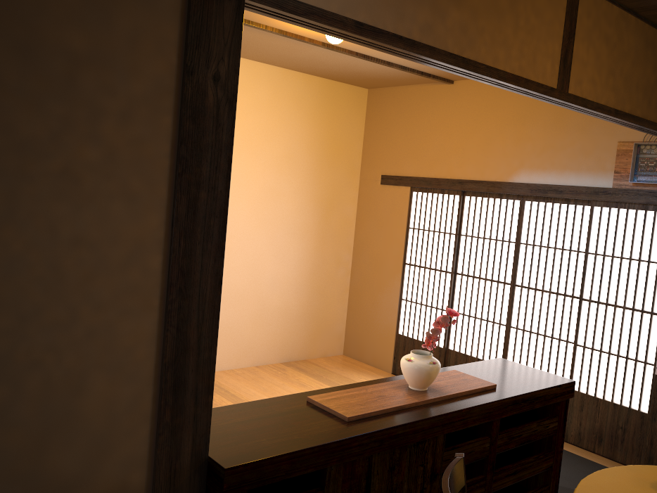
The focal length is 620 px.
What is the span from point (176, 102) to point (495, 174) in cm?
433

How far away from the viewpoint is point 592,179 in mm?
4976

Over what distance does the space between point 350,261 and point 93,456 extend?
544cm

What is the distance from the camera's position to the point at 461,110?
6.00 meters

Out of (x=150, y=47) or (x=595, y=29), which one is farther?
(x=595, y=29)

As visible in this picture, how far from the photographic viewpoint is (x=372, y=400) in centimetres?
270

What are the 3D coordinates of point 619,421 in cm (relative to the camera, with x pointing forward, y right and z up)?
(481, 225, -136)

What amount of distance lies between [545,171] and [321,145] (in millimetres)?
2420

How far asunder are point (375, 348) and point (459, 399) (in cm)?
401

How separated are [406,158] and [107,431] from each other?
514 centimetres

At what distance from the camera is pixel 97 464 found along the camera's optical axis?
1.84 m

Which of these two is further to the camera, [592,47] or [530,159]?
[530,159]

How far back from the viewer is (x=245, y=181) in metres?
6.14

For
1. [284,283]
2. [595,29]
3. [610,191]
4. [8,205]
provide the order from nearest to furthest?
[8,205] < [595,29] < [610,191] < [284,283]

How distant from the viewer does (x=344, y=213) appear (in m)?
7.02

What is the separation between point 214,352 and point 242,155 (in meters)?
4.27

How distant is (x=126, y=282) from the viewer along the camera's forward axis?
182cm

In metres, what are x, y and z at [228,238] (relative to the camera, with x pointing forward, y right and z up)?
(6.10, -0.98, 0.08)

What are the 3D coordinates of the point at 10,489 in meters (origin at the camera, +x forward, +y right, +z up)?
(1.69, -0.85, -0.65)

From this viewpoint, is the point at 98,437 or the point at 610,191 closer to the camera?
the point at 98,437

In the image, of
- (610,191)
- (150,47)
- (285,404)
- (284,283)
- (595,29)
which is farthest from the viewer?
(284,283)

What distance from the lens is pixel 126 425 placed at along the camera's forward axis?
188 centimetres

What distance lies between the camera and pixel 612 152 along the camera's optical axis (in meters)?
4.86
